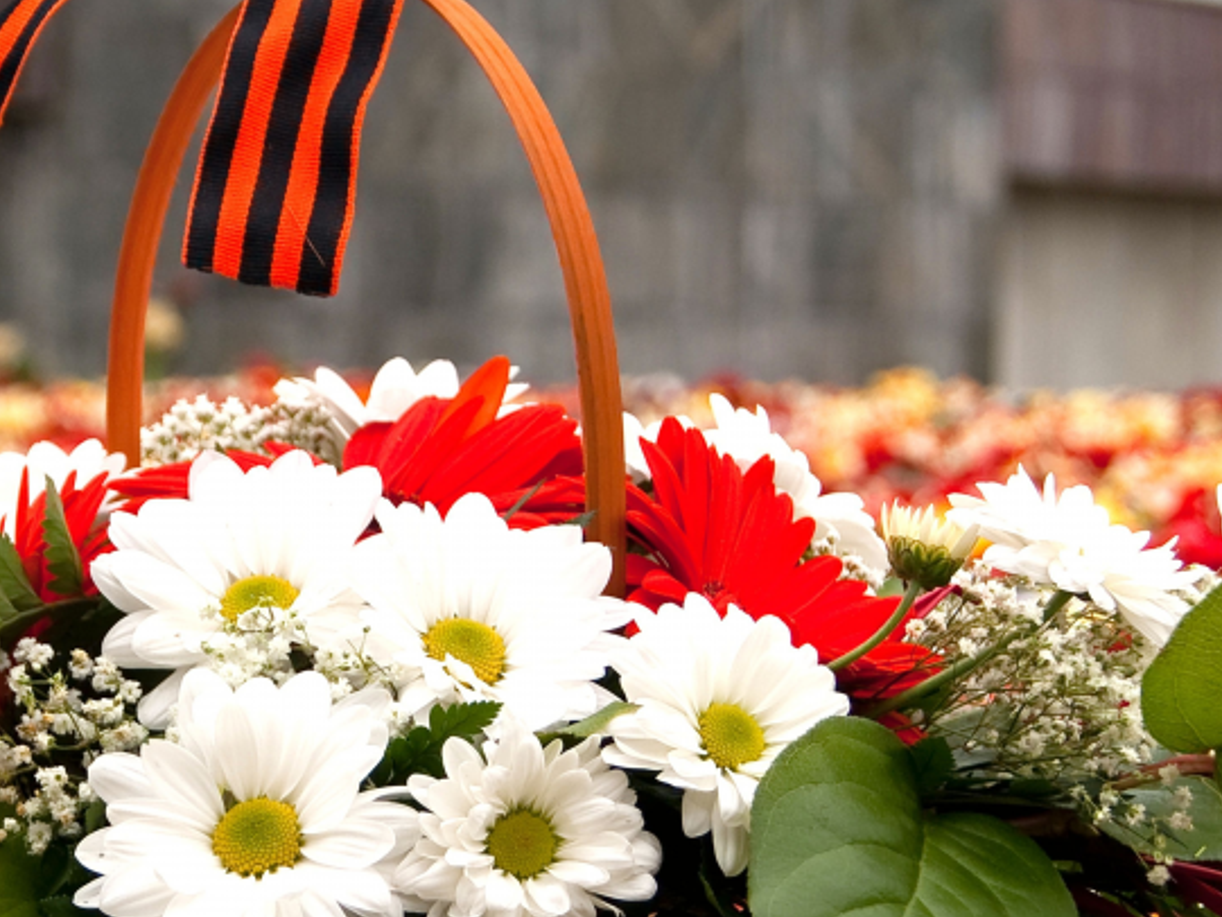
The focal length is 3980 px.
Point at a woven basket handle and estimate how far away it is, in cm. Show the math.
Location: (543, 181)
Endpoints: (132, 181), (613, 310)
Size in pixels = sqrt((613 - 132)^2 + (310 - 181)^2) = 498 px
True size ≈ 10.1 cm
Distance = focal length * true size / size in pixels = 3980 * 10.1 / 498 = 80.7 cm
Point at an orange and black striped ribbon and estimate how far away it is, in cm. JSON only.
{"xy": [260, 86], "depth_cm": 80.9}
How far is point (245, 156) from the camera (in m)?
0.81
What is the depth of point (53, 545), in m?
0.82
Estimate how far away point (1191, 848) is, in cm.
76.4
